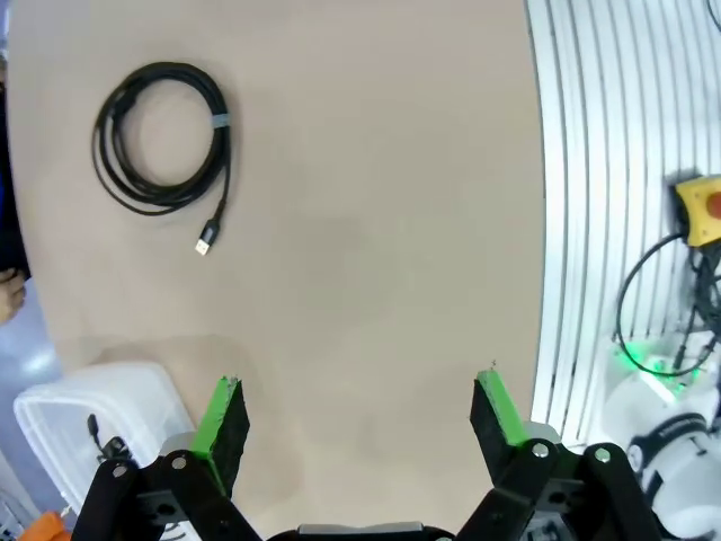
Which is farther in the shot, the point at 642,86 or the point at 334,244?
the point at 642,86

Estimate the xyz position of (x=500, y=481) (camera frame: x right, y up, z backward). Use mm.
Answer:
(32, -47, -82)

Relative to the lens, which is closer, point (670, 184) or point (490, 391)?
point (490, 391)

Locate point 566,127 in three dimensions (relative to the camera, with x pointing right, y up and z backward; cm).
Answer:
(24.8, 18.0, -42.6)

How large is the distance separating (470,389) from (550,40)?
0.413 meters

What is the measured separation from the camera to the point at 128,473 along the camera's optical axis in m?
0.082

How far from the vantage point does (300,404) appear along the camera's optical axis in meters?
0.411

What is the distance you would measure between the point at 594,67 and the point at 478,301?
336 millimetres

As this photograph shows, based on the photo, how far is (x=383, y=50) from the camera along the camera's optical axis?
0.981 ft

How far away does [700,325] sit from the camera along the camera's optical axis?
43.7 centimetres

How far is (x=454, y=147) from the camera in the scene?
1.041 feet

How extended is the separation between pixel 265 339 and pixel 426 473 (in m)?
0.236

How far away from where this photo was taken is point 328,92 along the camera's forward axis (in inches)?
12.40

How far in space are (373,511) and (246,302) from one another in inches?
12.00

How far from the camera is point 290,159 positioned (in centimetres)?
33.6

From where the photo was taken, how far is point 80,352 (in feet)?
1.436

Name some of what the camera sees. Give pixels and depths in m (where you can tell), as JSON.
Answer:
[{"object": "bin", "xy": [80, 417], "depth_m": 0.435}, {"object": "small metal plug", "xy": [205, 242], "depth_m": 0.364}, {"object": "loose cable", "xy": [163, 138]}]

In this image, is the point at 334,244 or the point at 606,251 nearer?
the point at 334,244
